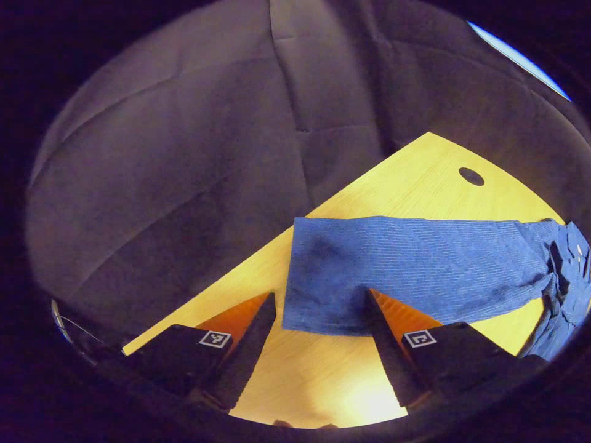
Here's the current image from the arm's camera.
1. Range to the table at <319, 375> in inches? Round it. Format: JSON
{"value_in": 4}
